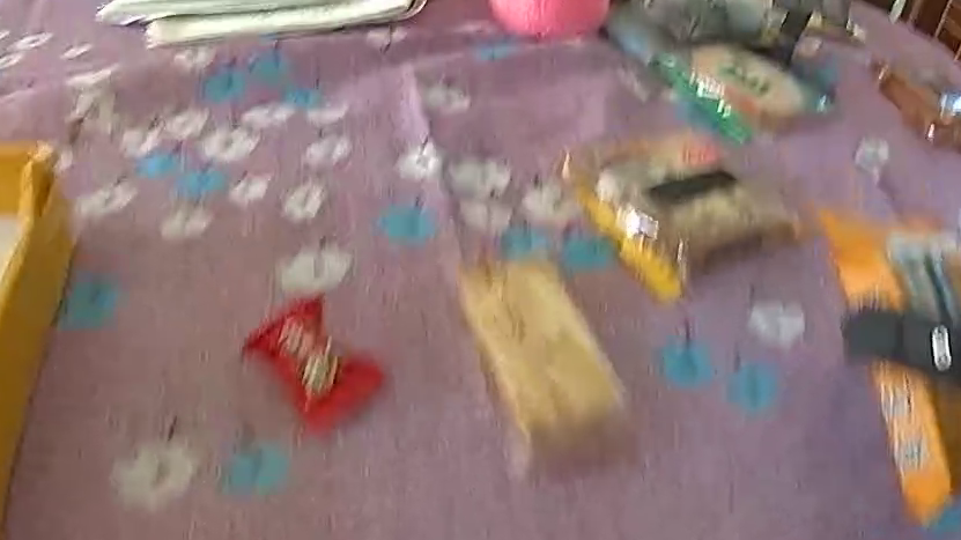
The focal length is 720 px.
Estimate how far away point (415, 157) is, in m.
0.31
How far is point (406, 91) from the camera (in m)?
0.34
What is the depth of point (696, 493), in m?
0.22
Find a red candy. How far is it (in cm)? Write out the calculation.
Position in the image: (326, 382)
Endpoints: (273, 316), (357, 411)
Size in the image = √((357 − 273)² + (411 − 316)²) = 127 px
Physical size ≈ 4.1 cm
Depth = focal length × physical size ÷ size in the image = 720 × 4.1 ÷ 127 = 23.2 cm
